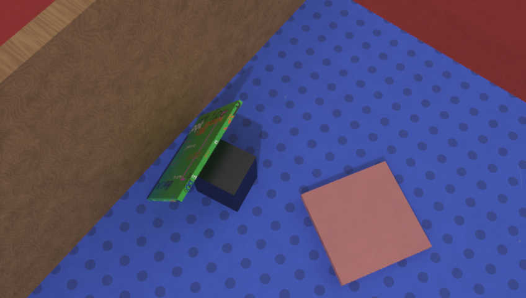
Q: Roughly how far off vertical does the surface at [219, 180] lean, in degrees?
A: 90
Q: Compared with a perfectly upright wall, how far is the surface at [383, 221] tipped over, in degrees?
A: 90
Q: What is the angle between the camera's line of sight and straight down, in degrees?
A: 23
